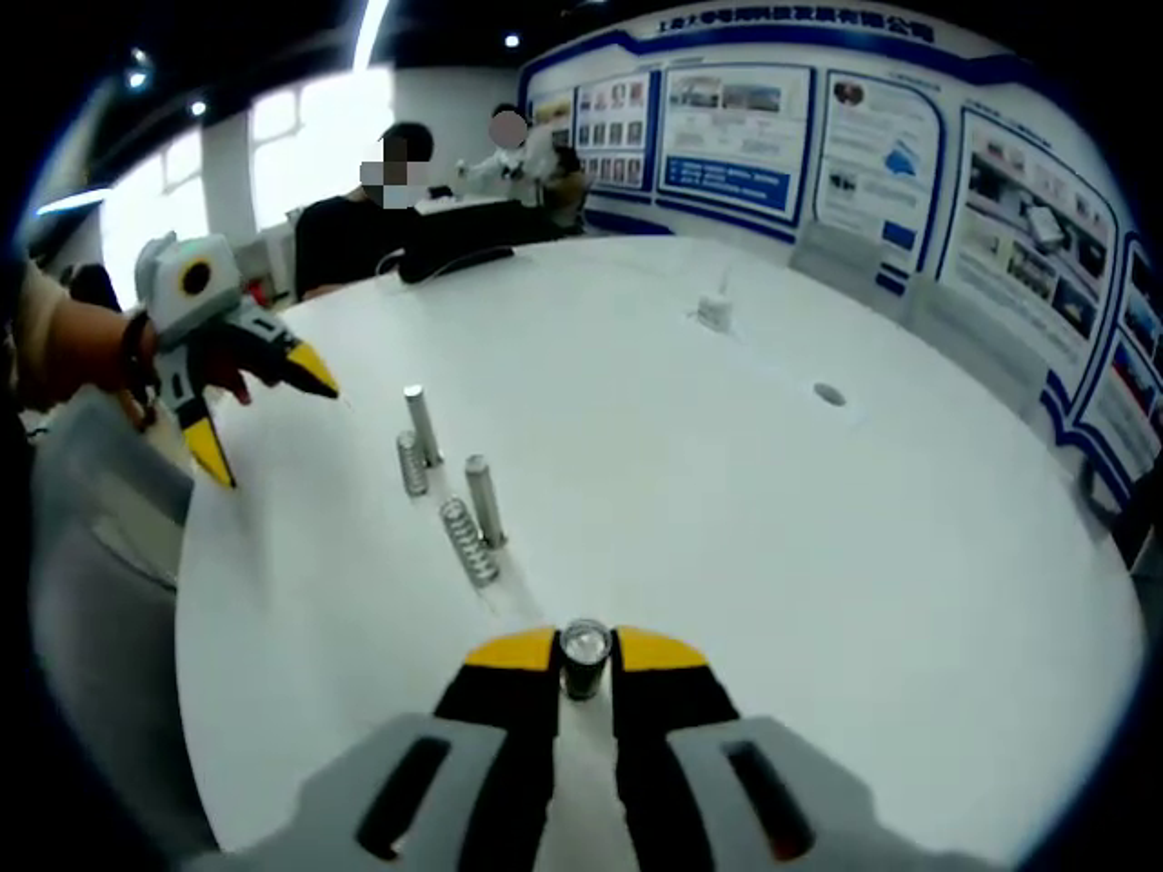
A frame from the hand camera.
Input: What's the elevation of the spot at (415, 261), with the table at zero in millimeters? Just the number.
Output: 39
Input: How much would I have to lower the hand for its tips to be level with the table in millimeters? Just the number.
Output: 44
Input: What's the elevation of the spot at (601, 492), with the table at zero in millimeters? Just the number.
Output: 0
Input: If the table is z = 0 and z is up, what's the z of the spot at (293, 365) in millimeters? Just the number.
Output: 81
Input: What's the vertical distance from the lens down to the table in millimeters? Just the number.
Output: 173
